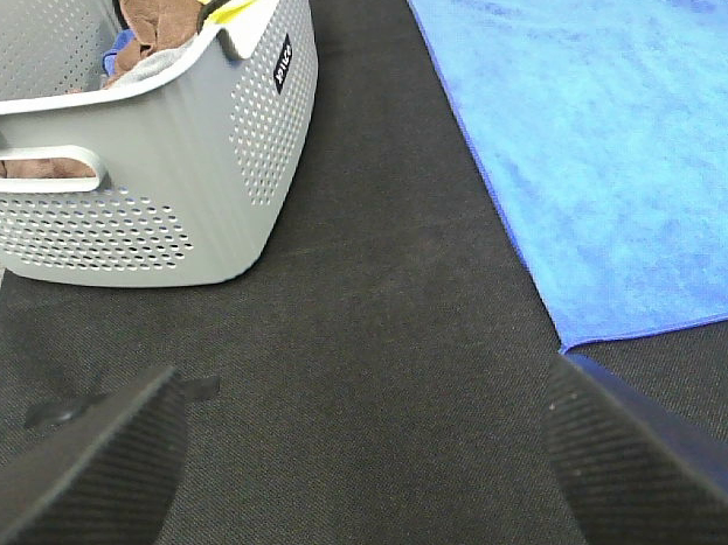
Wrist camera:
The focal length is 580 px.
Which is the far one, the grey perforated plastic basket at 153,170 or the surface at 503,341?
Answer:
the surface at 503,341
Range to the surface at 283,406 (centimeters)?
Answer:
approx. 38.6cm
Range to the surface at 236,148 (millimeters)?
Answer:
approx. 388mm
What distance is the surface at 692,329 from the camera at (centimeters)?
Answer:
approx. 39.2cm
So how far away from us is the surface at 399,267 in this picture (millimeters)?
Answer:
approx. 447mm
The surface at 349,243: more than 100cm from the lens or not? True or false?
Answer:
false
